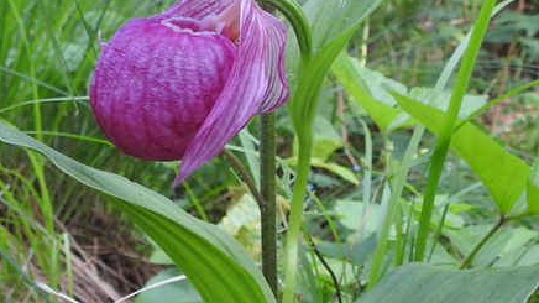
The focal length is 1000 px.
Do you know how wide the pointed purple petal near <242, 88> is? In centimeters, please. 2 cm
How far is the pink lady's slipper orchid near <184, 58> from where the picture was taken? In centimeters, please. 32 cm
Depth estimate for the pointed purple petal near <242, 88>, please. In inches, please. 13 in
